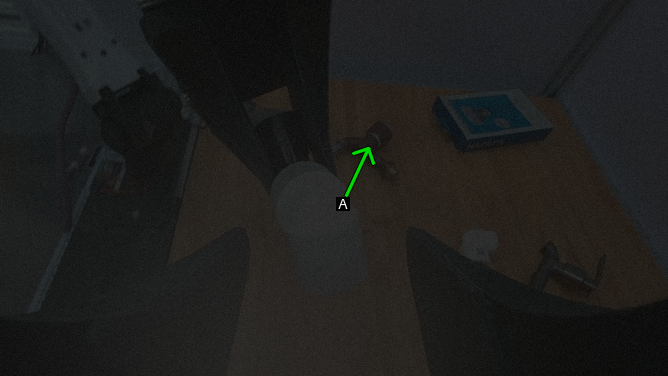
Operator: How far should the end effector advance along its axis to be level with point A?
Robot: 34.1 cm.
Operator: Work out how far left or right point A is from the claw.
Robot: 6.5 cm right.
